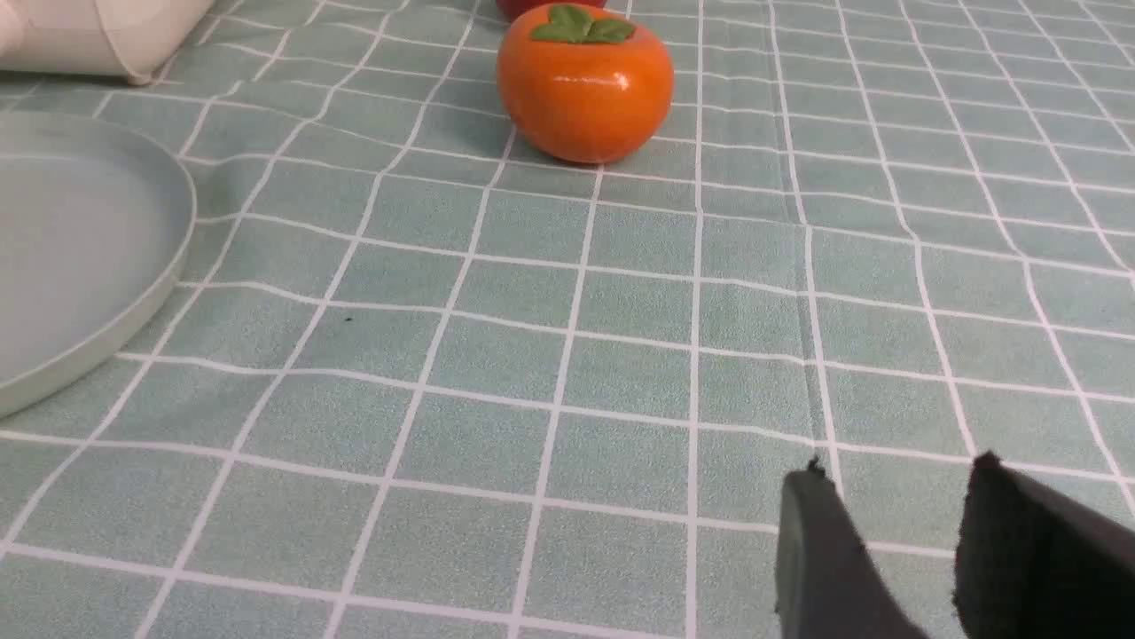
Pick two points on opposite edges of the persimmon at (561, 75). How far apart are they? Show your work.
True size ≈ 8.2 cm
Edges: (499, 51), (665, 117)
Apparent size = √((665 - 499)² + (117 - 51)²) = 179 px
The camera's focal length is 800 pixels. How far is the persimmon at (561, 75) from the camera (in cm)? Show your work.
Depth = focal length · true size / apparent size = 800 · 8.2 / 179 = 36.6 cm
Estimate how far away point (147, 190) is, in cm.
34.2
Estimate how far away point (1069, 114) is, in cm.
45.8
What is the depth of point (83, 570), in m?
0.22
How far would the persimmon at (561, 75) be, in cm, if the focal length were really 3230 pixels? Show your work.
Depth = focal length · true size / apparent size = 3230 · 8.2 / 179 = 148.0 cm
